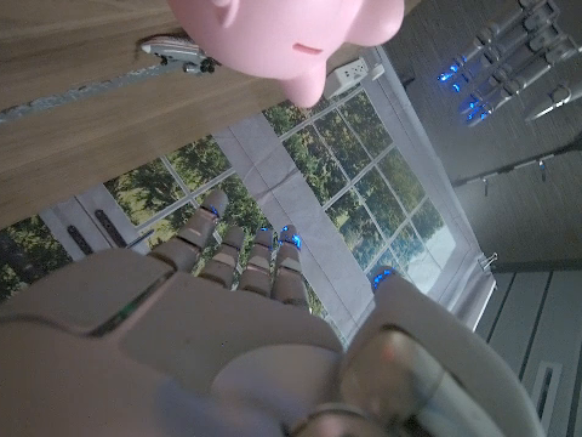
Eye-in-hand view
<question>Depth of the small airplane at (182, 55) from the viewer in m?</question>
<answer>0.27</answer>
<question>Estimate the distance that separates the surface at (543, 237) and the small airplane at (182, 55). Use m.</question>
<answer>2.92</answer>
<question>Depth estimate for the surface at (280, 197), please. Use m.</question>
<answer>0.65</answer>
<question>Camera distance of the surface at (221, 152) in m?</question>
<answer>0.60</answer>
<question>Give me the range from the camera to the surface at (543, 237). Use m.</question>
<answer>2.22</answer>
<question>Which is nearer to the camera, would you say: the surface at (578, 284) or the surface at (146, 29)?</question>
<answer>surface at (146, 29)</answer>
